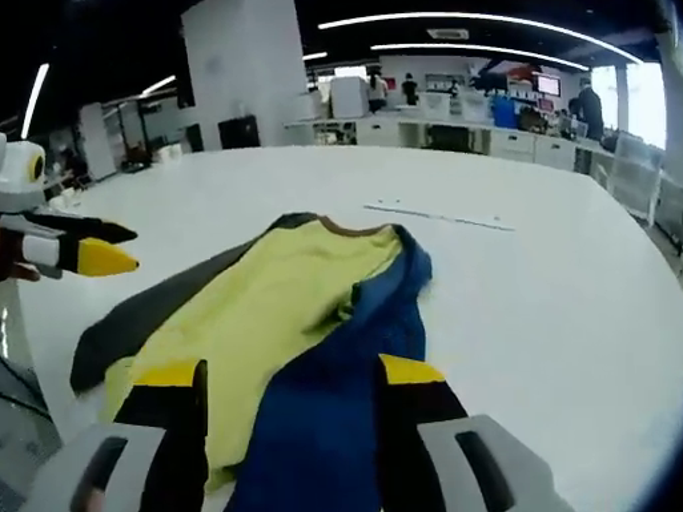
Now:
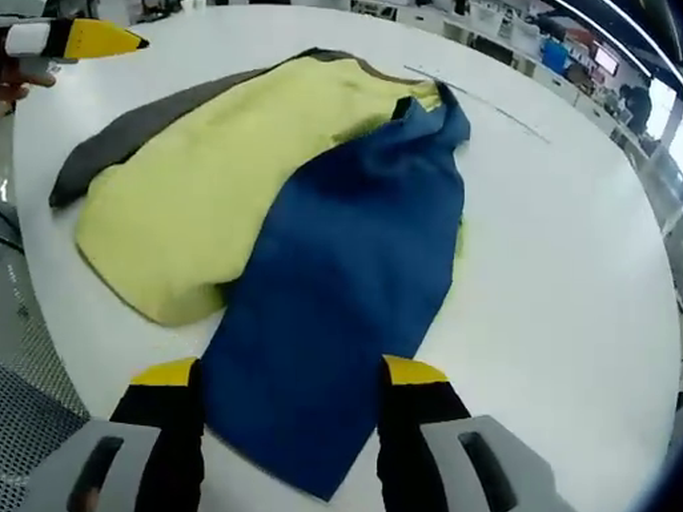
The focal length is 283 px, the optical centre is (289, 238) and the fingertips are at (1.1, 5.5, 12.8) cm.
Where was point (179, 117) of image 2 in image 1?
[175, 309]
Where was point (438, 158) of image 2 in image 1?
[403, 317]
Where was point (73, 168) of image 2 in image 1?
[87, 353]
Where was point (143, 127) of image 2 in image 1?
[146, 316]
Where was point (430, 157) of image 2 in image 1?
[396, 318]
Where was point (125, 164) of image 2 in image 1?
[136, 357]
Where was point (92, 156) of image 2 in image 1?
[104, 343]
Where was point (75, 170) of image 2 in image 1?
[89, 356]
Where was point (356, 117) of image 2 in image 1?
[325, 292]
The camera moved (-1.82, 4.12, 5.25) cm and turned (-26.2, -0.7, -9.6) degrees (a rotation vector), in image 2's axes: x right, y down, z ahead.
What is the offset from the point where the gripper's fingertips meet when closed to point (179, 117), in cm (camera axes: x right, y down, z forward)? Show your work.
Same point in image 1: (175, 309)
Lens distortion: too large to triangulate
Estimated depth ≈ 24.9 cm
Right of the camera ≈ -11.0 cm
Down from the camera ≈ -12.1 cm
From the fingertips = (right, down, depth) - fingertips = (-11.0, -12.1, 24.9) - (1.1, 5.5, 12.8) = (-12.1, -17.6, 12.1) cm
Would the fingertips close on that exact spot? no
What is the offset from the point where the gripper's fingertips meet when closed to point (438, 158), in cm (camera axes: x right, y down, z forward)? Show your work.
Same point in image 1: (403, 317)
Lens distortion: too large to triangulate
Estimated depth ≈ 20.6 cm
Right of the camera ≈ 12.5 cm
Down from the camera ≈ -6.7 cm
From the fingertips = (right, down, depth) - fingertips = (12.5, -6.7, 20.6) - (1.1, 5.5, 12.8) = (11.4, -12.2, 7.8) cm
Would the fingertips close on that exact spot? no
